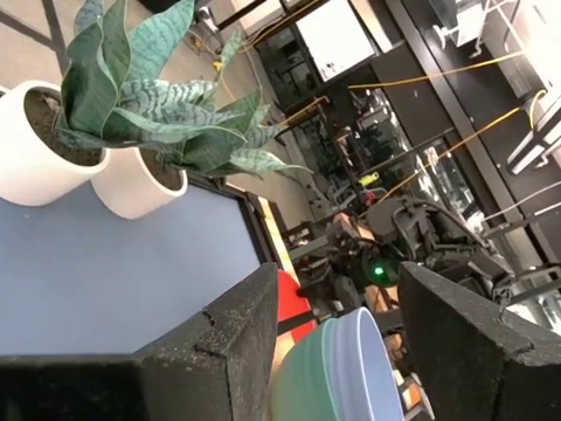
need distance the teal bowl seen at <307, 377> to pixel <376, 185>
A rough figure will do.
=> Looks like 392 centimeters.
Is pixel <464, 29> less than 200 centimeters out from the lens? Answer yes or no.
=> no
